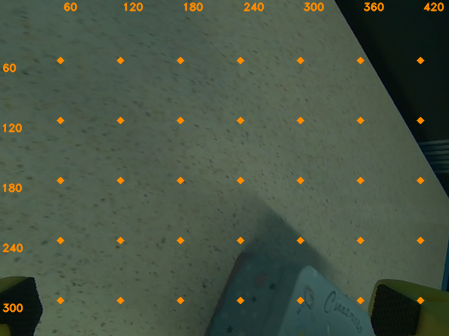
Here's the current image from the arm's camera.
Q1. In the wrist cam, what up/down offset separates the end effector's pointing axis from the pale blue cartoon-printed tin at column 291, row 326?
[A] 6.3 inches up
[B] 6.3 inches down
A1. B

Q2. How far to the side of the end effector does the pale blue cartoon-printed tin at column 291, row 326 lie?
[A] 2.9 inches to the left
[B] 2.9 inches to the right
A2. B

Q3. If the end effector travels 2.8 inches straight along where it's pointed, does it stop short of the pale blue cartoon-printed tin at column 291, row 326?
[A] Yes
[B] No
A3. A

